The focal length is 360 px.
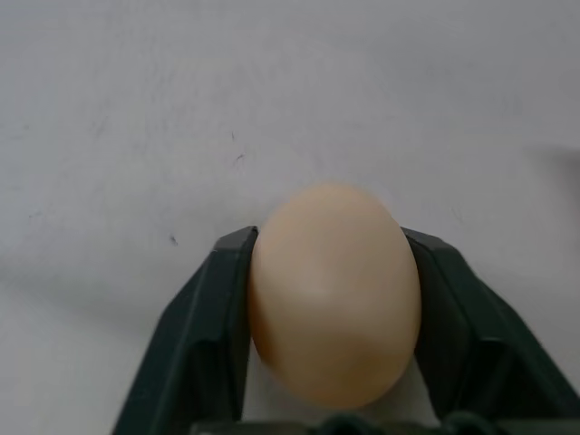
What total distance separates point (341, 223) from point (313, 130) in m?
0.062

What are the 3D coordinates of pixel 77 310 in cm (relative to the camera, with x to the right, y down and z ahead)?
(-5.8, 2.4, 9.6)

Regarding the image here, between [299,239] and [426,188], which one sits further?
[426,188]

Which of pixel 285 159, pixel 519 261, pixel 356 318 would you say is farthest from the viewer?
pixel 285 159

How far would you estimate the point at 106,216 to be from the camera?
110 millimetres

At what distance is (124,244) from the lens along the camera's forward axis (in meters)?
0.106

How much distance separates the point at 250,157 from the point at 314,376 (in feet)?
0.255

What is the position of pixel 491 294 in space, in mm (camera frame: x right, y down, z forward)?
(39, 14, 68)

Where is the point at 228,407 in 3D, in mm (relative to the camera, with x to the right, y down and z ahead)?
(-11, 35, 65)

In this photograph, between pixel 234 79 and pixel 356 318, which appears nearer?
pixel 356 318

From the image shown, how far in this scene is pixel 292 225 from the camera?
7.8 cm

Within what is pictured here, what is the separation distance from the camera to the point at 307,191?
8.8cm

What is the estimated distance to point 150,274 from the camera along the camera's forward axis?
10.1cm

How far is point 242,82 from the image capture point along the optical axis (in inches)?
5.38

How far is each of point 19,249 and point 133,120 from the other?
56mm

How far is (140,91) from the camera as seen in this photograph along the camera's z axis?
134 millimetres

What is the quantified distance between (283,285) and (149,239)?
0.181 feet

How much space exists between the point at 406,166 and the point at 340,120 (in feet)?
0.097

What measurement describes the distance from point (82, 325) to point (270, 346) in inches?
2.19

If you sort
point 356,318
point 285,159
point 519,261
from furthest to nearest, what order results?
point 285,159, point 519,261, point 356,318

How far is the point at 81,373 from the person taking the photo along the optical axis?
8.7 cm

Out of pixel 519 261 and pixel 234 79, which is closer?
pixel 519 261

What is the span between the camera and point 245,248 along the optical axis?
83 millimetres
